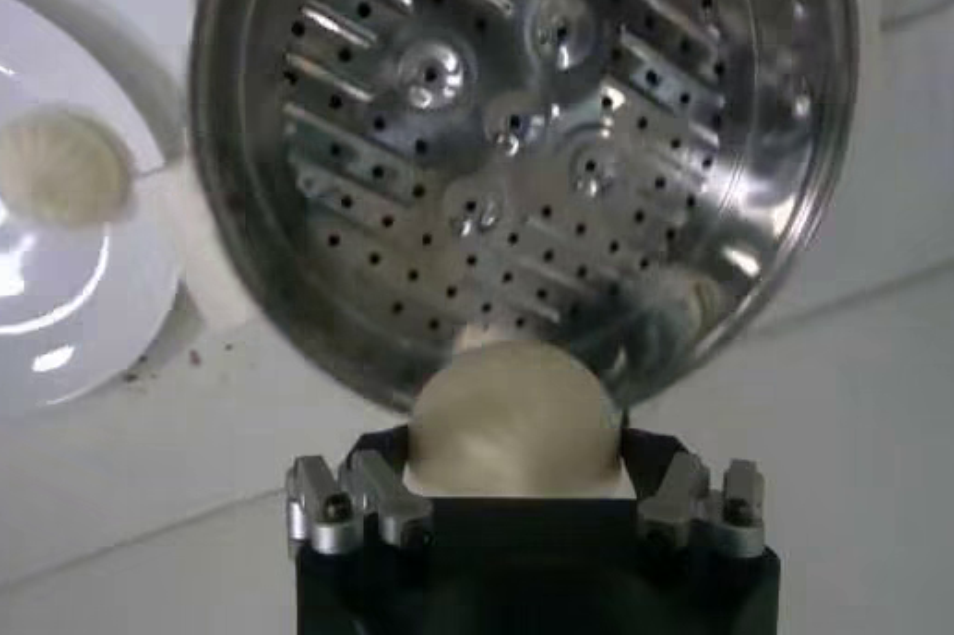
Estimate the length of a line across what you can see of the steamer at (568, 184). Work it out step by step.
Actual size ≈ 29.4 cm
Endpoints: (202, 184), (834, 184)
Size in the image = 834 - 202 = 632 px
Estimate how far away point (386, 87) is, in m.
0.314
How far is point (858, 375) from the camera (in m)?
0.509
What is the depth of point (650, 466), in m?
0.198
